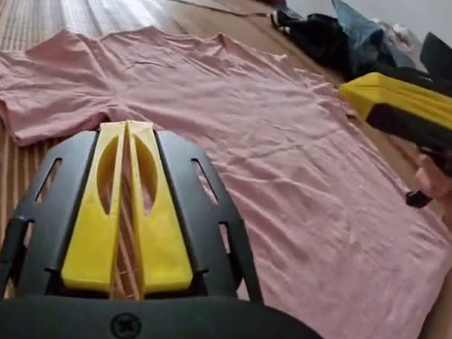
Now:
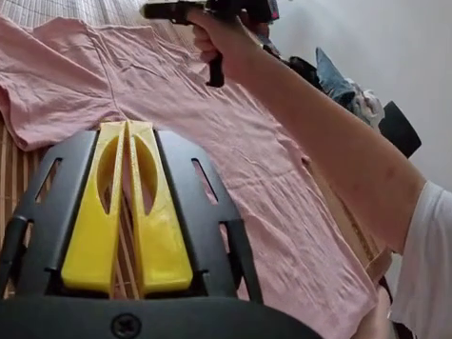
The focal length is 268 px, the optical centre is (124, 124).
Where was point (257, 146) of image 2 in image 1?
[288, 112]
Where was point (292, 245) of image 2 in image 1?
[344, 207]
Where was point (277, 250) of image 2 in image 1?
[324, 216]
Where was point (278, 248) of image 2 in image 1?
[325, 212]
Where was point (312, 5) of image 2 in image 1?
out of view
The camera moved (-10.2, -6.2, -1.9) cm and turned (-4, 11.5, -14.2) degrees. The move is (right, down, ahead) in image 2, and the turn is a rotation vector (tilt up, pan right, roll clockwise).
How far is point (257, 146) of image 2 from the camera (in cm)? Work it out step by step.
Match in image 1: (288, 112)
Lens distortion: too large to triangulate
Depth ~ 76.1 cm
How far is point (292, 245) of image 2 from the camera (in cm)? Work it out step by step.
Match in image 1: (344, 207)
Lens distortion: too large to triangulate
Depth ~ 54.2 cm
